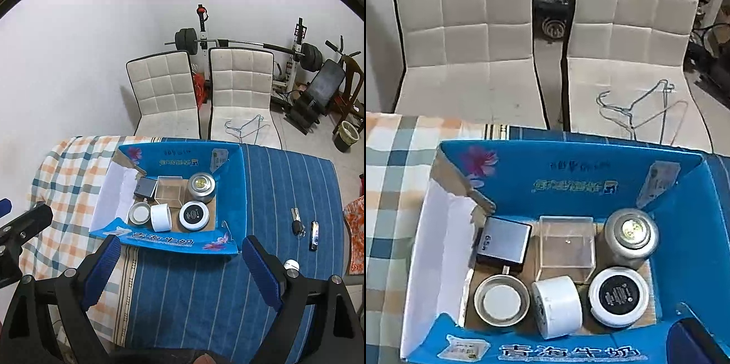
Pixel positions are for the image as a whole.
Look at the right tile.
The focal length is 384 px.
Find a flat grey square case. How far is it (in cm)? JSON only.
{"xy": [503, 241], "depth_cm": 46.6}
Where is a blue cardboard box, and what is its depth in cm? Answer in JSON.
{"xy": [725, 246], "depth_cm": 37.9}
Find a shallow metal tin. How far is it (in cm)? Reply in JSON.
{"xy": [502, 299], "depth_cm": 43.6}
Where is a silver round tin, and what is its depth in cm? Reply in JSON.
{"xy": [631, 235], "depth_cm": 44.2}
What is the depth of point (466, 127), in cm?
59.7
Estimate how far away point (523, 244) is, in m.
0.47
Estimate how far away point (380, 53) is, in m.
1.26
